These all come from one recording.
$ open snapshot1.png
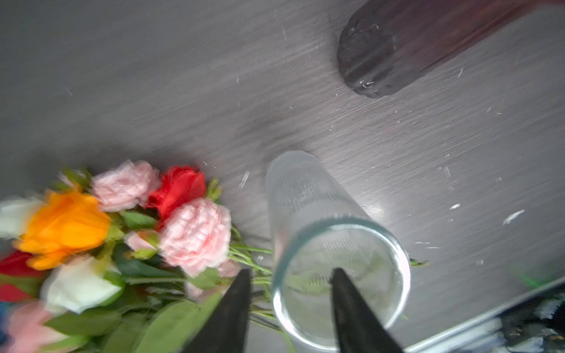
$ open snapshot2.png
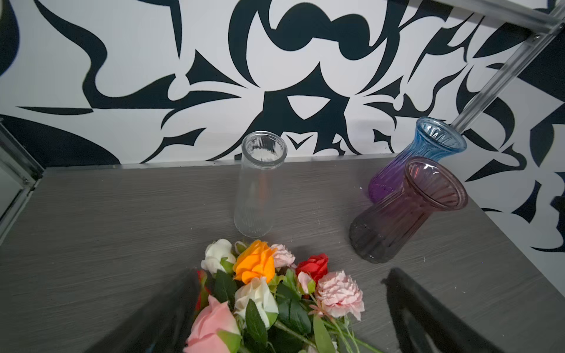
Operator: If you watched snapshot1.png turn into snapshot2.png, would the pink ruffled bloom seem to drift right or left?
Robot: right
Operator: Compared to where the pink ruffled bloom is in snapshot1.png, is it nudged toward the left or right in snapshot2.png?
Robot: right
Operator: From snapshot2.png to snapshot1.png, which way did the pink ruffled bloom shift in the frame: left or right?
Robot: left
